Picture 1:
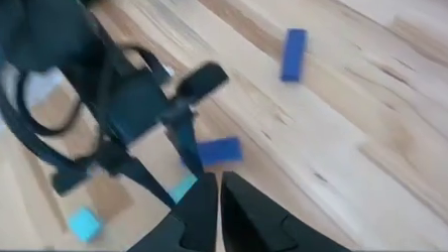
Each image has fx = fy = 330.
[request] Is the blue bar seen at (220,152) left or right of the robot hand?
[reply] right
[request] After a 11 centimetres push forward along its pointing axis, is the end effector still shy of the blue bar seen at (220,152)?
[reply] yes
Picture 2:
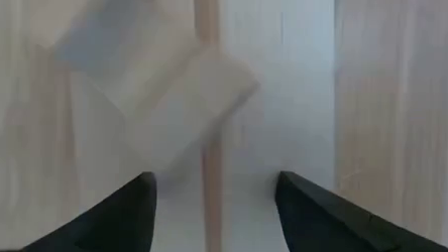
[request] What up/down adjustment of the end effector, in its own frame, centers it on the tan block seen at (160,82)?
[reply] up 3.3 centimetres
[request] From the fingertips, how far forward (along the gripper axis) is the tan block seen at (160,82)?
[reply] around 0.9 centimetres
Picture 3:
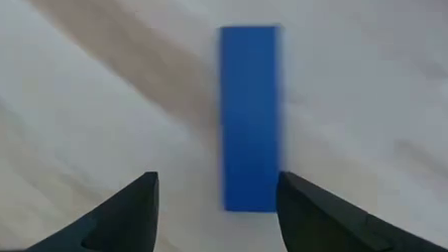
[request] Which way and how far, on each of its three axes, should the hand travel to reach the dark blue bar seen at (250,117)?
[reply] right 1.4 centimetres, up 1.6 centimetres and forward 2.6 centimetres
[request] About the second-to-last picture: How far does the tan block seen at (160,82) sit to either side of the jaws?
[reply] left 1.9 centimetres
